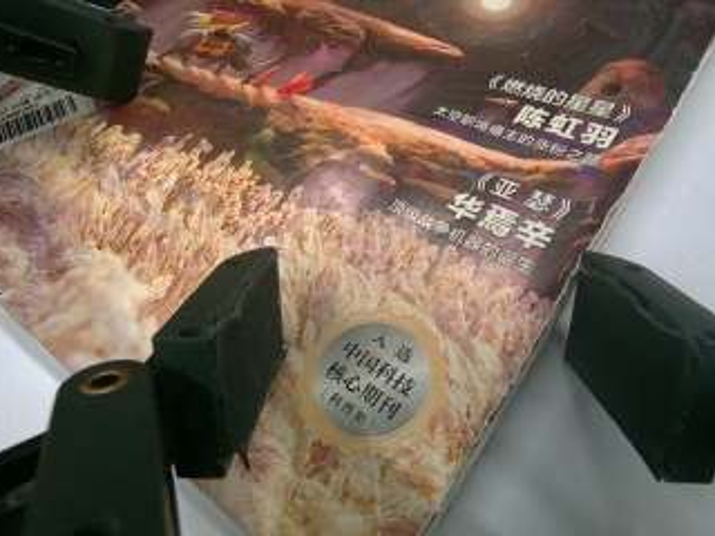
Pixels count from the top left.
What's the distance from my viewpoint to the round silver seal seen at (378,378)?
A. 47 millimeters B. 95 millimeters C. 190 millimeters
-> B
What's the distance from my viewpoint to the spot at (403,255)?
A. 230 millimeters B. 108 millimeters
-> B
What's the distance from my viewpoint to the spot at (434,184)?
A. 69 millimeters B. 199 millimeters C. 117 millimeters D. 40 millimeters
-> C
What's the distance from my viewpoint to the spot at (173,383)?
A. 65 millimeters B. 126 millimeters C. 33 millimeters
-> A
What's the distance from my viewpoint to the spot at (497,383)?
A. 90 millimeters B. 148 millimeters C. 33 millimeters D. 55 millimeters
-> A
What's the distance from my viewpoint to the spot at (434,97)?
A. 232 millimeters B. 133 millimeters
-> B
